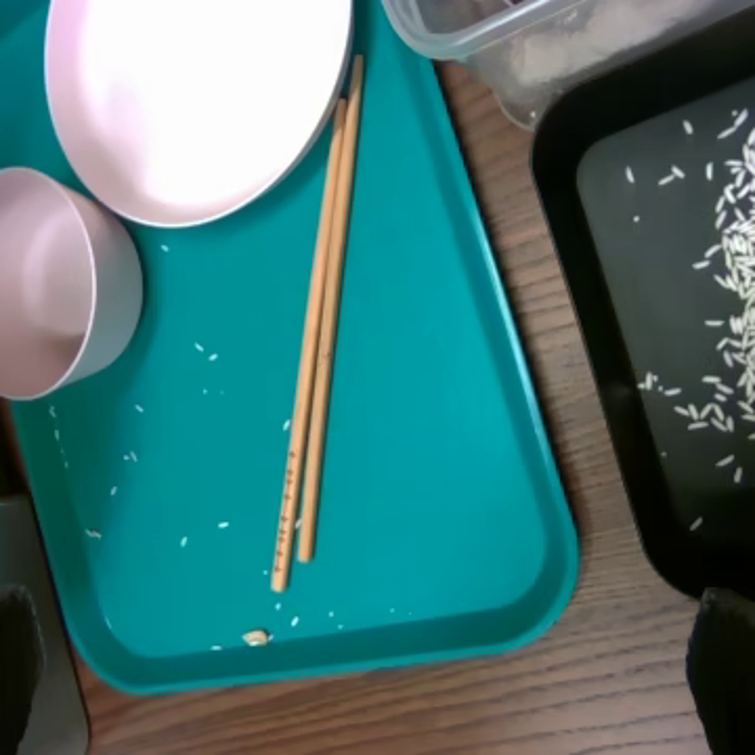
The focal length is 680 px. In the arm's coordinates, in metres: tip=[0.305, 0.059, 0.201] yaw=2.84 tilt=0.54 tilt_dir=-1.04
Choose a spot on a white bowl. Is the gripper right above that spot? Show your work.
White bowl: pixel (42, 284)
Spot straight below the gripper: (568, 424)
Offset right in the image ≈ -0.296 m
Offset up in the image ≈ 0.065 m
Image right, in the arm's axes = (cos(yaw), sin(yaw)) = (cos(2.84), sin(2.84)) = (-0.955, 0.297)
Image up, in the arm's axes = (-sin(yaw), cos(yaw)) = (-0.297, -0.955)
Move = offset right × image right + offset up × image up = -0.296 × (-0.955, 0.297) + 0.065 × (-0.297, -0.955) = (0.263, -0.150) m
Target = tip + move = (0.305, 0.059) + (0.263, -0.150) = (0.568, -0.091) m
Distance to move = √(0.263² + (-0.150)²) = 0.303 m
Lined up (within 0.02 m)? 0.303 ≥ 0.02, so no
